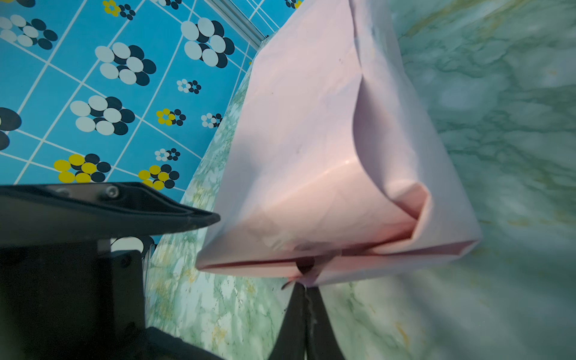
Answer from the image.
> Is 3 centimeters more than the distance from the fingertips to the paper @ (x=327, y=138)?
no
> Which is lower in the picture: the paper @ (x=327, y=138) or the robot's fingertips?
the robot's fingertips
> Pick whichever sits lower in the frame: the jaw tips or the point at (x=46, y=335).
the point at (x=46, y=335)
